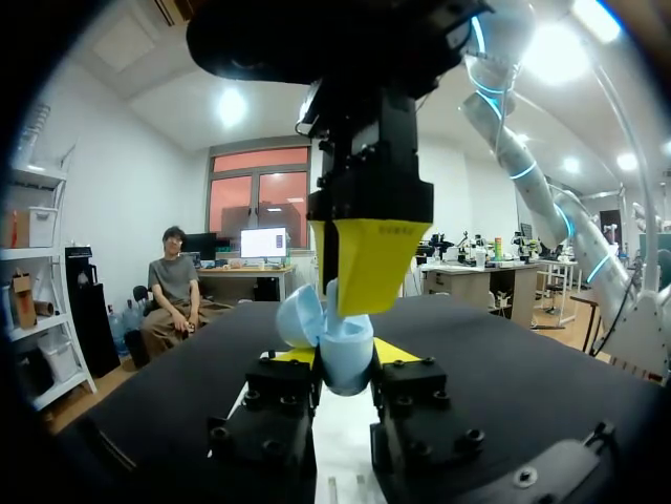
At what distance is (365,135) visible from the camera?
6.3cm

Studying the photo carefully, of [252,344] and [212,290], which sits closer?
[252,344]

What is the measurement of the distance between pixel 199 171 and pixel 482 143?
4329 mm

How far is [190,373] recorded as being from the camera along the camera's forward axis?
215 millimetres

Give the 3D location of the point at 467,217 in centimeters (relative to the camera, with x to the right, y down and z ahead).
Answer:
(170.0, -54.3, 272.3)

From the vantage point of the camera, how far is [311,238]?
2.891 m

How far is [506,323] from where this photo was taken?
36.1 cm

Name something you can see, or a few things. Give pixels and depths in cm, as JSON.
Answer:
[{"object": "light-blue earbud case", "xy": [346, 368], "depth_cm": 8.6}]

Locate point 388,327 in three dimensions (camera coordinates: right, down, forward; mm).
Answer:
(88, 144, 432)

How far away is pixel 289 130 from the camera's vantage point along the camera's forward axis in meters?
2.532

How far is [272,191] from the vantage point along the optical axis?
285.8 cm

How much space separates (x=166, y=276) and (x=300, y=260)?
1.778m

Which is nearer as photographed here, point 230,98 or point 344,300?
point 344,300

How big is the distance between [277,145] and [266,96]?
96.5 cm

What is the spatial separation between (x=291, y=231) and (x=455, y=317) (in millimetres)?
2659

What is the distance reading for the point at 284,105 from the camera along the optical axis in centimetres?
198.0

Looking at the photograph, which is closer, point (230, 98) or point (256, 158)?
point (230, 98)

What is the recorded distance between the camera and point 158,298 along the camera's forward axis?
91.6 centimetres
